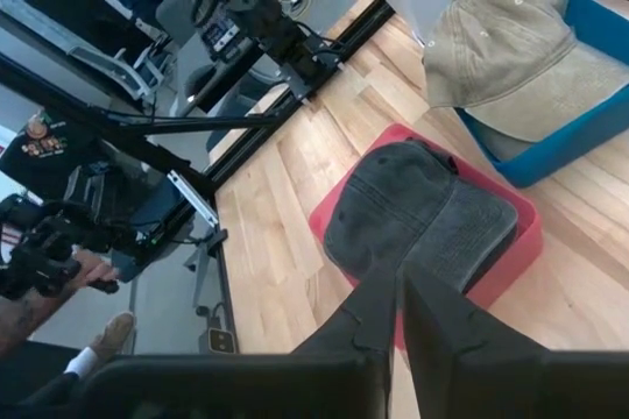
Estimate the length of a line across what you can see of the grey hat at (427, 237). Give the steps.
Physical size ≈ 16.0 cm
Edge pixels: (351, 177), (478, 278)
Apparent size = √((478 - 351)² + (278 - 177)²) = 162 px
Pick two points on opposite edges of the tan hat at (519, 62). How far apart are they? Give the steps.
Physical size ≈ 20.3 cm
Edge pixels: (434, 29), (607, 97)
Apparent size = √((607 - 434)² + (97 - 29)²) = 186 px
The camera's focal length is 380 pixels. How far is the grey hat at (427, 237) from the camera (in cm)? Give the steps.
Depth = focal length · physical size / apparent size = 380 · 16.0 / 162 = 37.5 cm
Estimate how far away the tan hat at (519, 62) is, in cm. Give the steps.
Depth = focal length · physical size / apparent size = 380 · 20.3 / 186 = 41.5 cm
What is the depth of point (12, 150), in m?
1.69
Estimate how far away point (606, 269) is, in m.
0.34
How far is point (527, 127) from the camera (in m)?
0.39
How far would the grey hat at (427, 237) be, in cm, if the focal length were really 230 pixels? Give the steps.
Depth = focal length · physical size / apparent size = 230 · 16.0 / 162 = 22.7 cm
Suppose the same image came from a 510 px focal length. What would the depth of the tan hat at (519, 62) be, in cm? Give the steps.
Depth = focal length · physical size / apparent size = 510 · 20.3 / 186 = 55.7 cm
